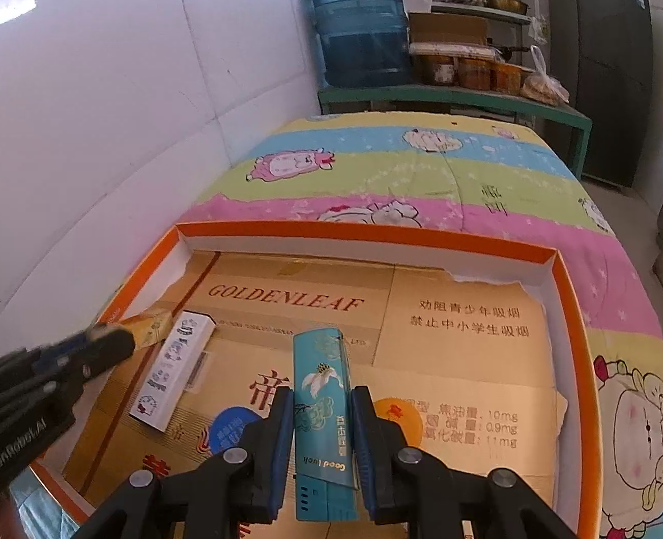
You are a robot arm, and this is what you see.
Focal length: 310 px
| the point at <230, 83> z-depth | 0.432 m. |
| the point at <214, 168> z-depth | 0.425 m. |
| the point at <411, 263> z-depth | 0.212 m. |
